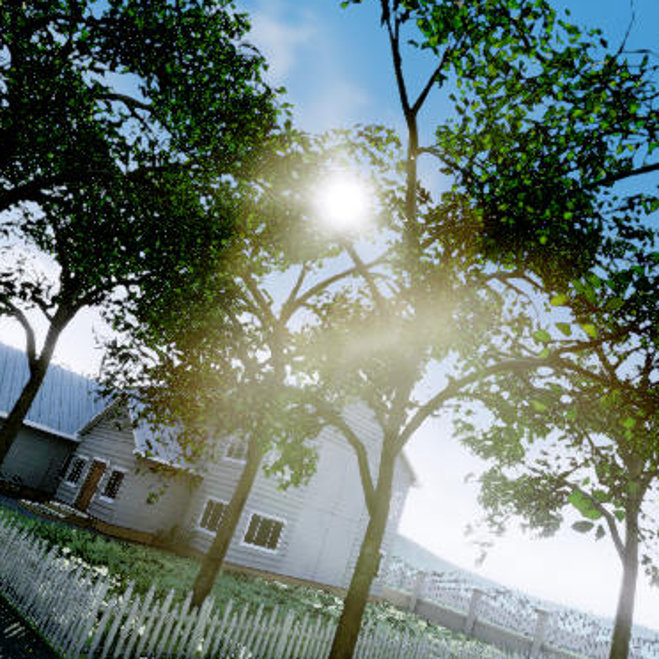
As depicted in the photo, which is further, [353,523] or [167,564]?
[353,523]

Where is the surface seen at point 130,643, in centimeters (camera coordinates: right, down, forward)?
(-306, 494, 900)

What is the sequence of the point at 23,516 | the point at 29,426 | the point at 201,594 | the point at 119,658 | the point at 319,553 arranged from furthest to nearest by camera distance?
the point at 29,426 > the point at 319,553 > the point at 23,516 > the point at 201,594 > the point at 119,658

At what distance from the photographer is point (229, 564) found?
72.8ft

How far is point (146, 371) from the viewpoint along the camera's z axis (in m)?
40.2

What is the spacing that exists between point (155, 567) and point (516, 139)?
16941 millimetres

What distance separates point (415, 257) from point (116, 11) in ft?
37.6

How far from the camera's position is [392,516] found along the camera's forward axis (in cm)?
2886

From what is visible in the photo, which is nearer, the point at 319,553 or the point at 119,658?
the point at 119,658

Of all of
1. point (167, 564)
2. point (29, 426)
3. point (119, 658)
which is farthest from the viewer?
point (29, 426)

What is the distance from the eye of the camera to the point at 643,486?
1815cm

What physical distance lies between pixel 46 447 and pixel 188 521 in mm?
9580

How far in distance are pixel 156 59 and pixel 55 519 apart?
1773 centimetres

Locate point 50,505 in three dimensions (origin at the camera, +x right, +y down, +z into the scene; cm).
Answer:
(-1171, 757, 2495)

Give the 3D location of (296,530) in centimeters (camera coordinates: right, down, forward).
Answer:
(-130, 878, 2450)

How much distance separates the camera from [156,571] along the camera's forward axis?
1743 cm

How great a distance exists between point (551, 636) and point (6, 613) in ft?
163

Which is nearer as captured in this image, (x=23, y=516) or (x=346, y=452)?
(x=23, y=516)

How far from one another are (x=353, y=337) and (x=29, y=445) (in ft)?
74.3

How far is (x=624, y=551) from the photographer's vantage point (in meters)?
18.8

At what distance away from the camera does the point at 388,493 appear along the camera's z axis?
393 inches

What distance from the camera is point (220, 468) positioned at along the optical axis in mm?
24788

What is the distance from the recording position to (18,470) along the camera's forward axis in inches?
1120
